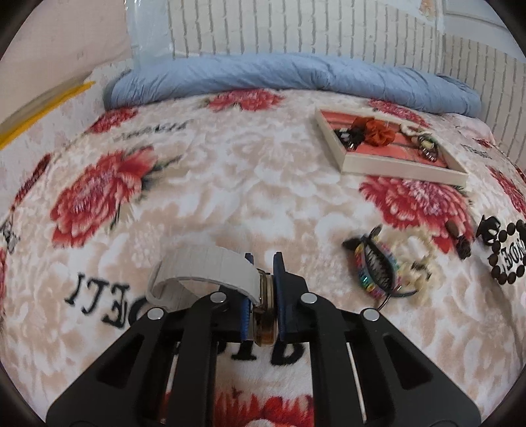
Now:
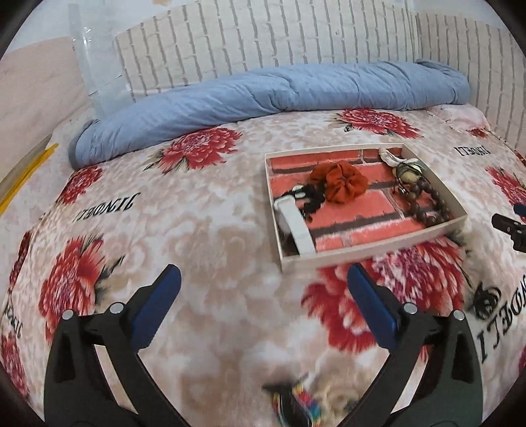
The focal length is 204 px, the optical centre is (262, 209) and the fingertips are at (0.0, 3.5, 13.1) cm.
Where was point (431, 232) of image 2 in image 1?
[443, 172]
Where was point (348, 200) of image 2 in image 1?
[381, 143]
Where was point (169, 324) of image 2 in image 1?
[242, 196]
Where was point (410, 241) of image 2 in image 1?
[429, 175]
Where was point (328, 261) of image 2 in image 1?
[374, 170]
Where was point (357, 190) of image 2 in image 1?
[388, 137]
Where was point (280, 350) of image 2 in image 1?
[349, 219]
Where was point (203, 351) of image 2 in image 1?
[281, 214]
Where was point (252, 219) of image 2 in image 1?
[309, 142]
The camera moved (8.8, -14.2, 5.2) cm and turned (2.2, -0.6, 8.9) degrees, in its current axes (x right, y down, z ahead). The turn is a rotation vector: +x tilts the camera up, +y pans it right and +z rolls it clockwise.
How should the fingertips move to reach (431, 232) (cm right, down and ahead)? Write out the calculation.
Match in image 1: (443, 172)
Lens distortion: too large to triangulate
Estimated depth ≈ 21.4 cm
Right of the camera ≈ 23.9 cm
Down from the camera ≈ 3.3 cm
Offset = (right, down, depth) - fingertips = (23.9, 3.3, 21.4) - (0.0, 3.5, 13.1) = (23.9, -0.2, 8.3) cm
Would closing now pinch that exact spot? no
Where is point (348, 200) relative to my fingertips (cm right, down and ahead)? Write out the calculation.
Match in image 1: (381, 143)
Lens distortion: too large to triangulate
Estimated depth ≈ 30.0 cm
Right of the camera ≈ 13.5 cm
Down from the camera ≈ -1.4 cm
Offset = (right, down, depth) - fingertips = (13.5, -1.4, 30.0) - (0.0, 3.5, 13.1) = (13.5, -4.9, 16.9) cm
Would closing now pinch that exact spot? no
